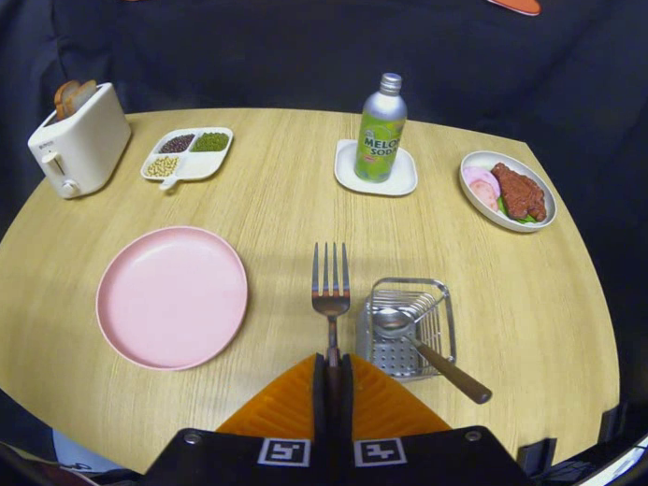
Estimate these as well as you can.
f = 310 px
Calculate the distance from the pink plate at 171,297 to the green soda bottle at 381,131.
(A) 14.5 in
(B) 21.4 in
=> A
Please estimate how far the white toaster at 80,143 lies from the round wooden table at 280,203.
(A) 30.0 in
(B) 20.9 in
(C) 14.5 in
=> C
Compute the norm of the vector from pixel 131,350 to pixel 581,309.
(A) 24.8 in
(B) 51.8 in
(C) 107.9 in
(D) 225.0 in
=> A
Please tell me the depth of the white toaster at 80,143 as seen from the camera.
(A) 14.1 in
(B) 22.5 in
=> A
farther from camera: the pink plate at 171,297 or the round wooden table at 280,203?
(A) the round wooden table
(B) the pink plate
=> A
State how much farther from the camera pixel 286,223 is than pixel 131,350.
(A) 5.5 in
(B) 9.1 in
=> A
Which object has the greater depth, pixel 460,403 or the green soda bottle at 381,131?
(A) the green soda bottle at 381,131
(B) pixel 460,403
=> A
how far away is pixel 547,288 from the camera in this shot
(A) 24.6 in
(B) 8.6 in
(C) 14.6 in
=> C
